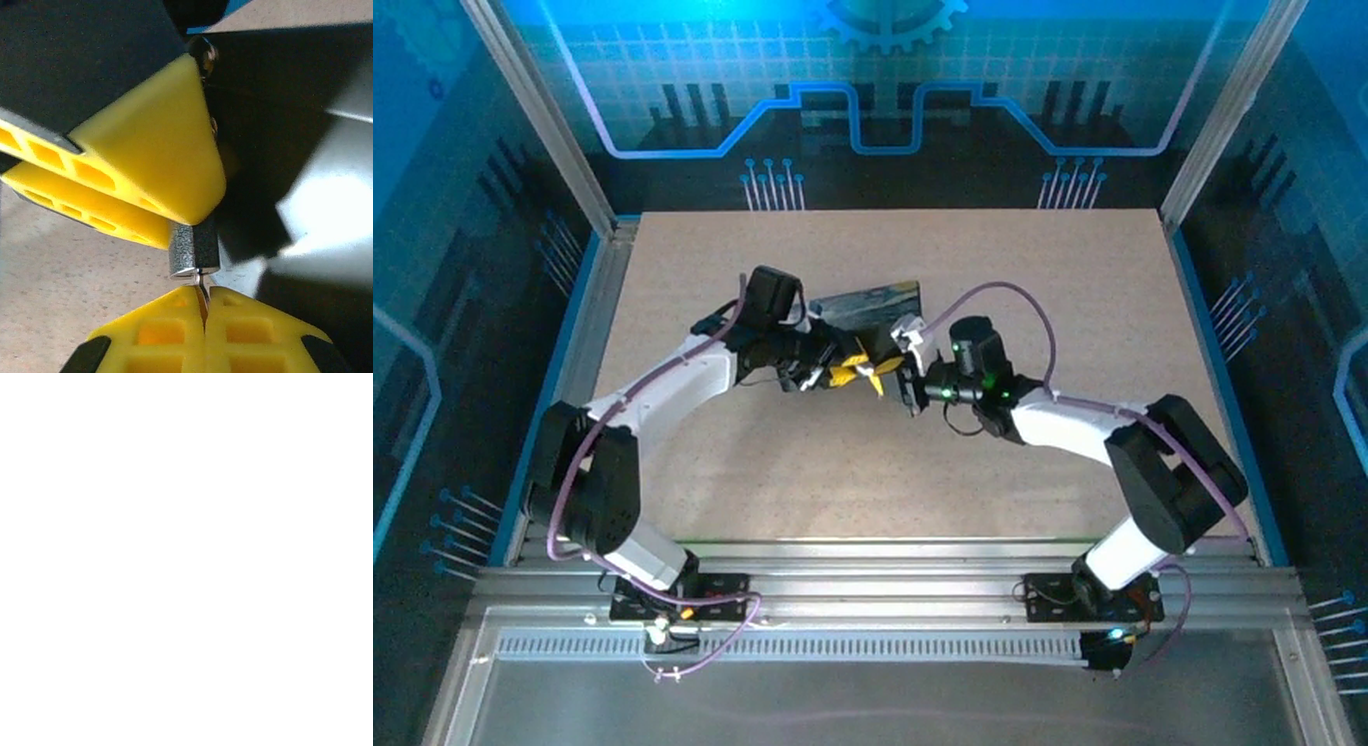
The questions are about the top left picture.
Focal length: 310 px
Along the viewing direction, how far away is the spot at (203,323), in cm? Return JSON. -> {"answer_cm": 6.8}
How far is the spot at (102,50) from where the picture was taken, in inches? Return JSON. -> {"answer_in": 2.6}
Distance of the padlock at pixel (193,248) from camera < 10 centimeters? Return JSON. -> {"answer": true}
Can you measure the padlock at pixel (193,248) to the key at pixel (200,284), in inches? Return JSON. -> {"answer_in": 0.5}
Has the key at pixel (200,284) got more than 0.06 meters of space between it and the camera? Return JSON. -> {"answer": true}
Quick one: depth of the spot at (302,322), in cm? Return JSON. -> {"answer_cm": 6.6}
